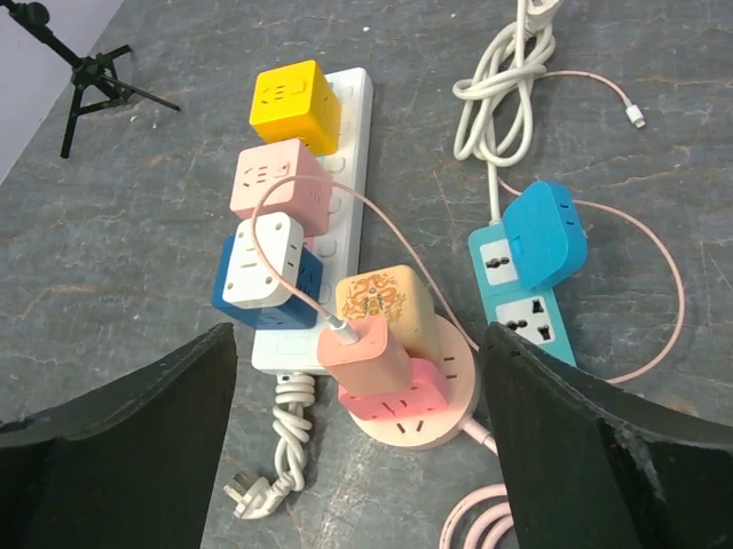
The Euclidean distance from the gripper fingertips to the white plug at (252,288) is 0.196 m.
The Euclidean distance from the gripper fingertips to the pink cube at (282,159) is 0.275 m.
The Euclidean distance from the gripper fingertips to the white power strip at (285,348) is 0.259 m.
